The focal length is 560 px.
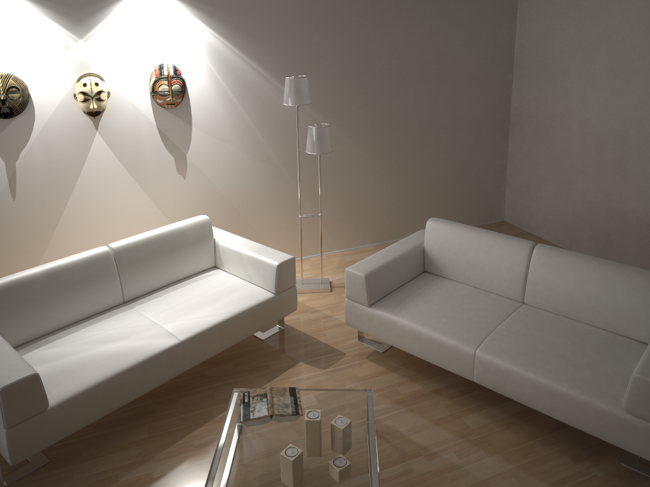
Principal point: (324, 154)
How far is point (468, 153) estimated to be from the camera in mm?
5417

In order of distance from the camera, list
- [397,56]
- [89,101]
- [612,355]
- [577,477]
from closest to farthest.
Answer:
1. [577,477]
2. [612,355]
3. [89,101]
4. [397,56]

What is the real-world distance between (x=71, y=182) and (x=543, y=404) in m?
3.35

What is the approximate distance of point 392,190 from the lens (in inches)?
203

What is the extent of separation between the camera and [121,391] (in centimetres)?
275

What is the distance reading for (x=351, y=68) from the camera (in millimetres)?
4738

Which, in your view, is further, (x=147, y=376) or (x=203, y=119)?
(x=203, y=119)

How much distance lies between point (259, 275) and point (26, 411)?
4.90 feet

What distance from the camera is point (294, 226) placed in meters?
4.84

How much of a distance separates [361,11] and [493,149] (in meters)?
1.99

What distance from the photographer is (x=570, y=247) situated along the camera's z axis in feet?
16.4

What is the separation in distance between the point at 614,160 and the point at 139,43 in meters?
3.79

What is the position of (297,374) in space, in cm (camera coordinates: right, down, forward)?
(-16, 131, 332)

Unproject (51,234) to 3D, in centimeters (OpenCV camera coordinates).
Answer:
(-200, 58, 407)

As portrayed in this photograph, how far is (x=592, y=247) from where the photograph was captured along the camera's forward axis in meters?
4.77

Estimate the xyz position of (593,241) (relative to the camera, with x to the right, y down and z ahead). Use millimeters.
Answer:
(2297, 741, 4750)

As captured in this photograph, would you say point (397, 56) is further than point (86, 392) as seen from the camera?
Yes

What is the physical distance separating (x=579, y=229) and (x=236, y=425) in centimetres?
357

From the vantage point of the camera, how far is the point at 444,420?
2918mm

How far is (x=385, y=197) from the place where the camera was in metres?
5.15

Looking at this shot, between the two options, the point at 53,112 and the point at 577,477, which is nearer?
the point at 577,477

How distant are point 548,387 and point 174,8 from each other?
133 inches

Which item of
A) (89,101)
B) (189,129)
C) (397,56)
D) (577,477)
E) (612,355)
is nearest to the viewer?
(577,477)
